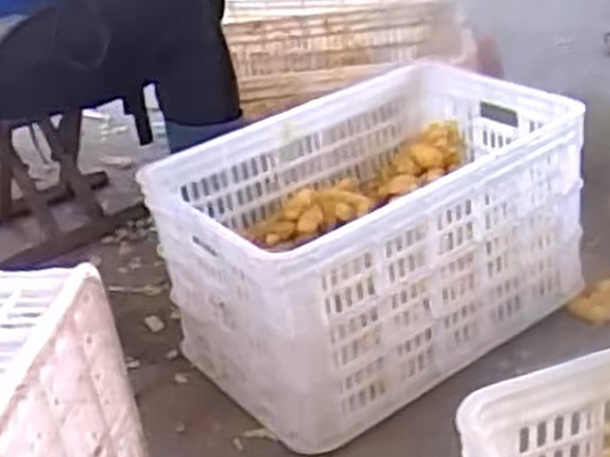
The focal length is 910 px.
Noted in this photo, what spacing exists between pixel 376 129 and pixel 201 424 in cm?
53.5

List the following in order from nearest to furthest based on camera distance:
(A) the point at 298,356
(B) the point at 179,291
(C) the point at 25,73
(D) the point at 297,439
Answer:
1. (A) the point at 298,356
2. (D) the point at 297,439
3. (B) the point at 179,291
4. (C) the point at 25,73

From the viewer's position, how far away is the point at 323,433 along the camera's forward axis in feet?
3.619

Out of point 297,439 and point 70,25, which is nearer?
point 297,439

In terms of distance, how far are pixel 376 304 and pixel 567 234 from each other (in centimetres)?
32.8

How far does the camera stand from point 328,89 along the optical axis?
1.423 metres

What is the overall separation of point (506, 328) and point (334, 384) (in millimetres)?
302

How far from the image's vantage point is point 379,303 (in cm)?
108.5

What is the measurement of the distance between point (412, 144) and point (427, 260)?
368mm

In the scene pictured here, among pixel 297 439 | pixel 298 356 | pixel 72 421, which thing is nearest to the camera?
pixel 72 421

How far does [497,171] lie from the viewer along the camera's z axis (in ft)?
3.599

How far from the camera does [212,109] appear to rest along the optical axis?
1461 mm

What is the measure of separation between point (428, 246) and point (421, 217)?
0.166 ft

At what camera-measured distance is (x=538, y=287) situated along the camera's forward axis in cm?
125.5

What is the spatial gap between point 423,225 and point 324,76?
0.477 meters

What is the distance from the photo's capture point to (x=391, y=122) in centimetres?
143.6

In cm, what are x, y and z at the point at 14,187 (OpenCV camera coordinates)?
(-53.2, -7.5, 170.5)

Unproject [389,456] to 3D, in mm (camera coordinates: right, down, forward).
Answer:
(102, 275, 1078)

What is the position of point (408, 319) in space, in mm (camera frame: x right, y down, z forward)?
(130, 114, 1127)

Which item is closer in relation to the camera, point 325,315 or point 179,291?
point 325,315

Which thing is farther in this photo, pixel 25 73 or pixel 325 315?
pixel 25 73

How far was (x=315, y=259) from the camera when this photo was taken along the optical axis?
984 millimetres

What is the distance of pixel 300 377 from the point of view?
1028 mm
